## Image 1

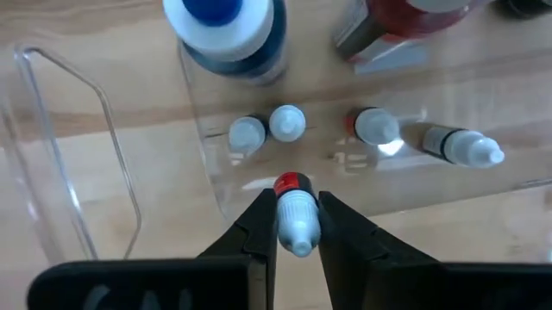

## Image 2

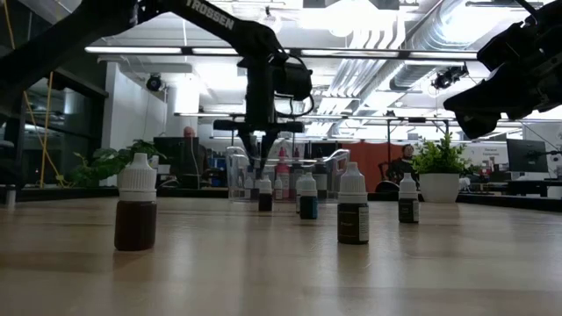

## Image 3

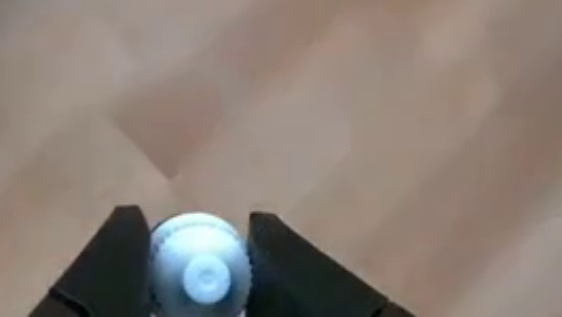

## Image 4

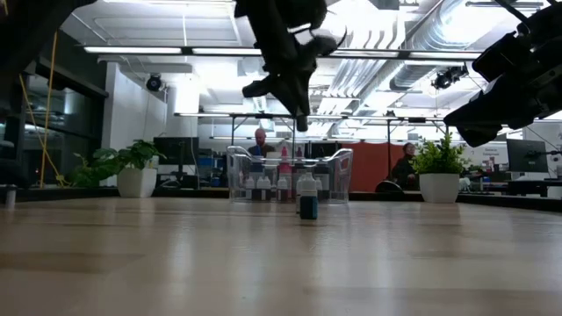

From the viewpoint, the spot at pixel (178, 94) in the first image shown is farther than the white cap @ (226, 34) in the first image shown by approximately 10 centimetres.
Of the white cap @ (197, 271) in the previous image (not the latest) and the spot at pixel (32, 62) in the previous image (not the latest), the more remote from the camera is the spot at pixel (32, 62) in the previous image (not the latest).
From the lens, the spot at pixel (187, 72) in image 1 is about 17 centimetres away.
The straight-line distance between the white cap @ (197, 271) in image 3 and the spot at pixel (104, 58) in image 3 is 17 centimetres.
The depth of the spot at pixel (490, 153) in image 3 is 32 centimetres.
